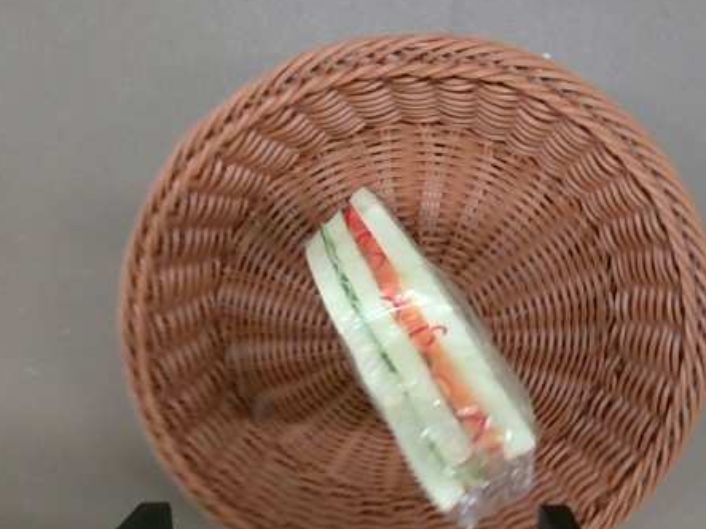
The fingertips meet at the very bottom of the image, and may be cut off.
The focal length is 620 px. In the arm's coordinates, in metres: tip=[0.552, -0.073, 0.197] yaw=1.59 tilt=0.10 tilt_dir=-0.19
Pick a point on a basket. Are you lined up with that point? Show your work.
Basket: at (211, 244)
Where the gripper would land: (381, 373)
Gap right in the picture ≈ -0.090 m
Gap up in the picture ≈ 0.047 m
Picture right, in the arm's axes = (cos(yaw), sin(yaw)) = (cos(1.59), sin(1.59)) = (-0.019, 1.000)
Picture up, in the arm's axes = (-sin(yaw), cos(yaw)) = (-1.000, -0.019)
Move = gap right * picture right + gap up * picture up = -0.090 * (-0.019, 1.000) + 0.047 * (-1.000, -0.019) = (-0.045, -0.091) m
New position = tip + move = (0.552, -0.073) + (-0.045, -0.091) = (0.507, -0.164) m
Distance to move = sqrt((-0.045)^2 + (-0.091)^2) = 0.102 m
Lined up (within 0.02 m)? 0.102 >= 0.02, so no
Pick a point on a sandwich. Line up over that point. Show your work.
Sandwich: at (418, 356)
Where the gripper would land: (381, 373)
Gap right in the picture ≈ 0.016 m
Gap up in the picture ≈ 0.008 m
Picture right, in the arm's axes = (cos(yaw), sin(yaw)) = (cos(1.59), sin(1.59)) = (-0.019, 1.000)
Picture up, in the arm's axes = (-sin(yaw), cos(yaw)) = (-1.000, -0.019)
Move = gap right * picture right + gap up * picture up = 0.016 * (-0.019, 1.000) + 0.008 * (-1.000, -0.019) = (-0.008, 0.016) m
New position = tip + move = (0.552, -0.073) + (-0.008, 0.016) = (0.544, -0.057) m
Distance to move = sqrt((-0.008)^2 + 0.016^2) = 0.018 m
Lined up to begin with (within 0.02 m)? 0.018 < 0.02, so yes
